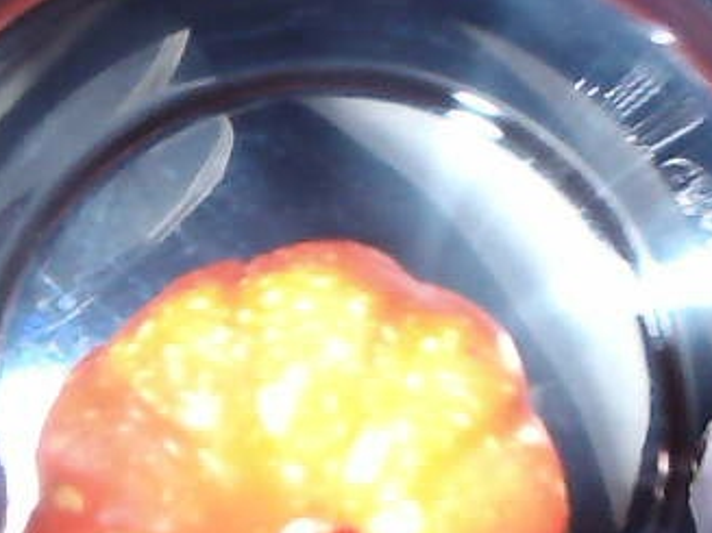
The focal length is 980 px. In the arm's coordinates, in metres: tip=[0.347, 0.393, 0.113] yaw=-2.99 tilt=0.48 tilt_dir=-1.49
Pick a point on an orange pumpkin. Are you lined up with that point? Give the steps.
Orange pumpkin: at (297, 503)
Going straight down, the gripper lands at: (354, 460)
Offset right in the picture: about -0.008 m
Offset up in the picture: about -0.003 m
Picture right, in the arm's axes = (cos(yaw), sin(yaw)) = (cos(-2.99), sin(-2.99)) = (-0.989, -0.151)
Picture up, in the arm's axes = (-sin(yaw), cos(yaw)) = (0.151, -0.989)
Move = offset right * picture right + offset up * picture up = -0.008 * (-0.989, -0.151) + (-0.003) * (0.151, -0.989) = (0.007, 0.004) m
Target = tip + move = (0.347, 0.393) + (0.007, 0.004) = (0.354, 0.397) m
Distance to move = sqrt(0.007^2 + 0.004^2) = 0.008 m
Lined up (within 0.02 m)? 0.008 < 0.02, so yes
